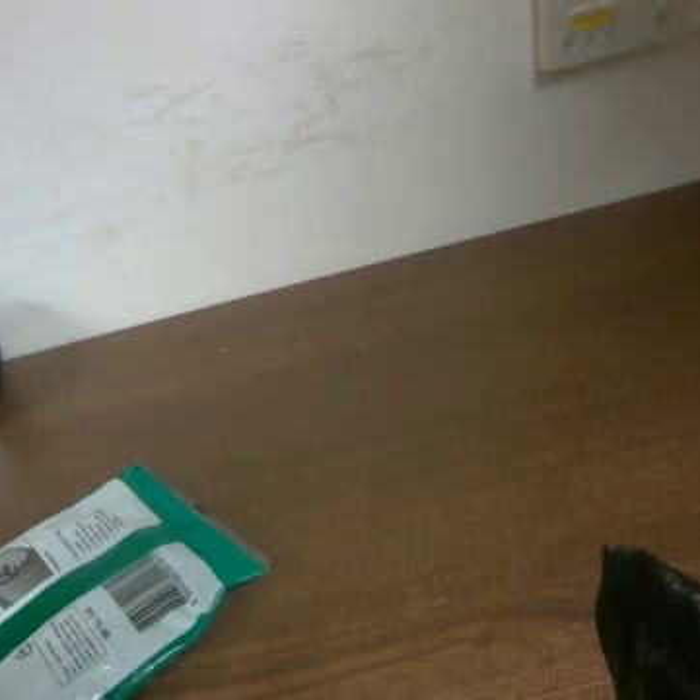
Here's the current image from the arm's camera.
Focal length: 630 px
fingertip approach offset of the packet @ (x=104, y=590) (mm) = 161
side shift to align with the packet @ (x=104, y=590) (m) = left by 0.08
